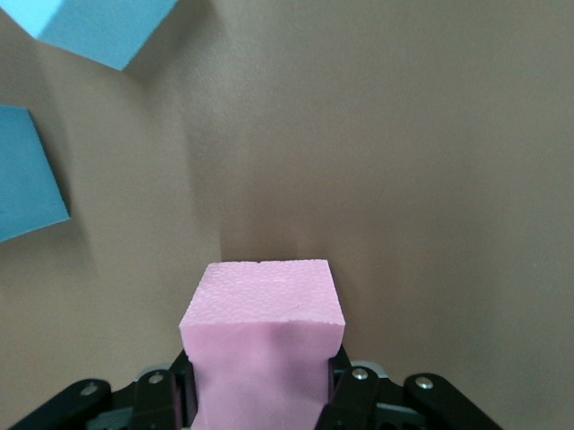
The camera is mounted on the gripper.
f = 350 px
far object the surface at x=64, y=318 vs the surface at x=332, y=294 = surface at x=64, y=318
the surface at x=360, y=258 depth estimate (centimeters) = 19.1
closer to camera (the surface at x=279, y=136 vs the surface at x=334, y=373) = surface at x=334, y=373
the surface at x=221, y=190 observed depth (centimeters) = 18.4
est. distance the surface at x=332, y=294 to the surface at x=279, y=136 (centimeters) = 8.4
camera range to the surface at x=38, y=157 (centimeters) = 17.7
